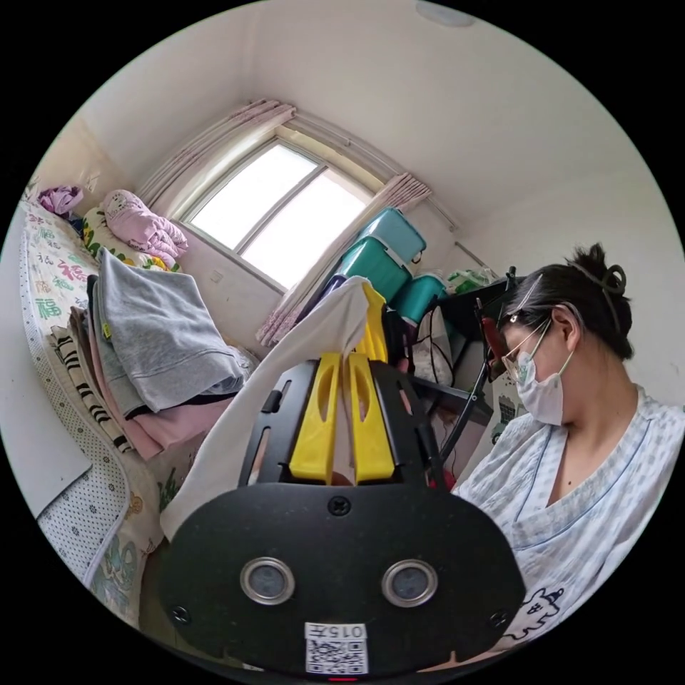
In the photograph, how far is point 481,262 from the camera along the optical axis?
1.560 m

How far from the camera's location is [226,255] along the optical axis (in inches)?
55.41

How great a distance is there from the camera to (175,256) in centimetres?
104.8

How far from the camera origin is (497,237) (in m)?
1.448

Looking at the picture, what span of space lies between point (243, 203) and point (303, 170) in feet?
2.576

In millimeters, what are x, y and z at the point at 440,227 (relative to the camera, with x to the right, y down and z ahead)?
(1148, -1452, 1984)

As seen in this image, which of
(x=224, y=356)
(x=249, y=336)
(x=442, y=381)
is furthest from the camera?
(x=249, y=336)

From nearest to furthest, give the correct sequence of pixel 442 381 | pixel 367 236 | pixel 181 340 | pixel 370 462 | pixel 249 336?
pixel 370 462 < pixel 181 340 < pixel 442 381 < pixel 367 236 < pixel 249 336

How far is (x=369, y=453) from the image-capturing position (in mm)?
66

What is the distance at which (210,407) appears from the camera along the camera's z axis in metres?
0.391

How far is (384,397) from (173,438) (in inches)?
15.47

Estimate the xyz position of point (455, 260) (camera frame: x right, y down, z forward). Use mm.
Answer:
(1255, -1002, 1941)

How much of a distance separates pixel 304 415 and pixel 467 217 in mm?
2881

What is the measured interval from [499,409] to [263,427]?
73.5 centimetres

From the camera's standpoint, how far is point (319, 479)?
0.059 metres

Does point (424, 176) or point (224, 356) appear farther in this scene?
point (424, 176)

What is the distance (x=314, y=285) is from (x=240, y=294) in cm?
62.4

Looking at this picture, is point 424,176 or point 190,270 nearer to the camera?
point 190,270

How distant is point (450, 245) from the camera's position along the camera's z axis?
203.2cm

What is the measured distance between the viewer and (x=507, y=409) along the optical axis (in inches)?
20.52

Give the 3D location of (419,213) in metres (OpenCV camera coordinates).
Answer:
(0.855, -1.534, 1.887)

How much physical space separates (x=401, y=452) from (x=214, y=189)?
255.5 cm
